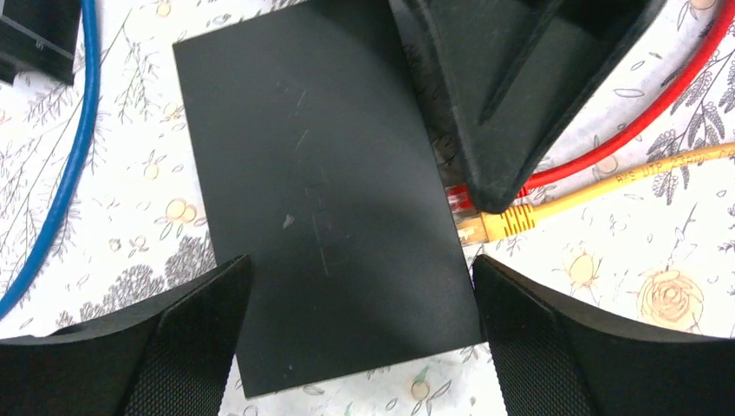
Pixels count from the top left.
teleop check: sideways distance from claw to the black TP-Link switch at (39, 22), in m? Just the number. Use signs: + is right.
-0.160
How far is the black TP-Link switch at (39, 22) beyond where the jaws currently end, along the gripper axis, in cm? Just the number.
10.6
